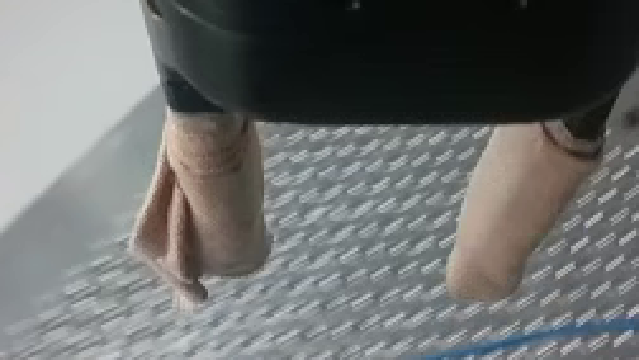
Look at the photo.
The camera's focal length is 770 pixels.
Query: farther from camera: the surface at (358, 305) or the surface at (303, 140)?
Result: surface at (303, 140)
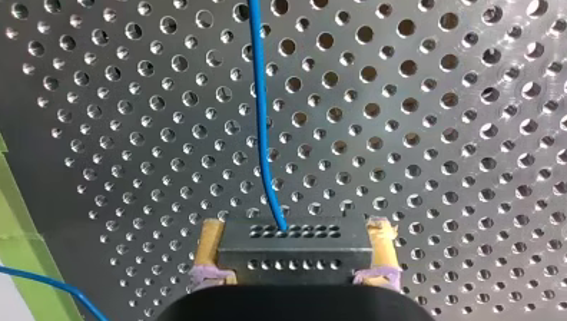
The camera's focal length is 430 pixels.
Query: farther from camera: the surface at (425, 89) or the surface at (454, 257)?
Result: surface at (454, 257)
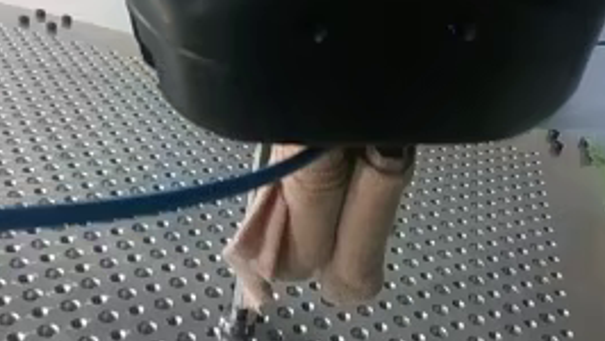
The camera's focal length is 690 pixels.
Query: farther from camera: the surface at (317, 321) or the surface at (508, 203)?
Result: surface at (508, 203)
